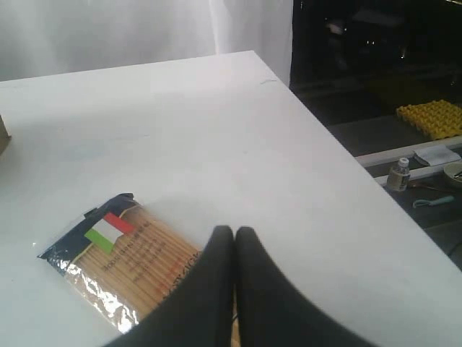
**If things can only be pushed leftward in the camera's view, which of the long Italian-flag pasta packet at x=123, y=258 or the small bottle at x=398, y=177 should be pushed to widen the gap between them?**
the long Italian-flag pasta packet

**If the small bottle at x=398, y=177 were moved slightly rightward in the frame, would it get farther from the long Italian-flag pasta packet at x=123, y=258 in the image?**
yes

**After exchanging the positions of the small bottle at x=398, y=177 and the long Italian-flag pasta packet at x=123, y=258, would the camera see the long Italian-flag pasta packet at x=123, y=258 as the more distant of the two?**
yes

